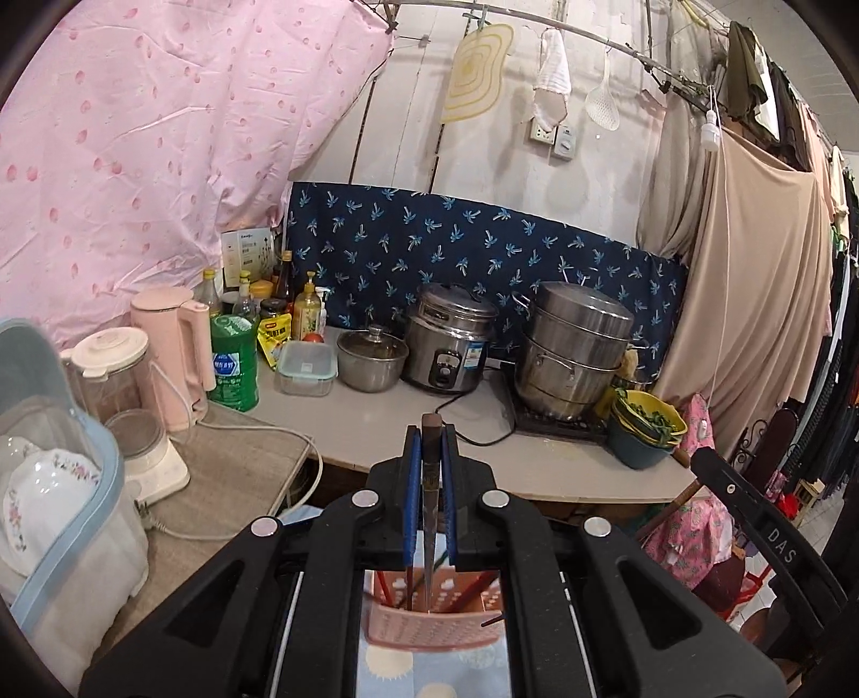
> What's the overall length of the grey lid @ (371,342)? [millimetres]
I'd put the grey lid @ (371,342) at 185 millimeters.
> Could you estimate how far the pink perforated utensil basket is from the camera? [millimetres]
Close to 276 millimeters.
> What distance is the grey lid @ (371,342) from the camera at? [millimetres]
Looks like 840 millimeters.
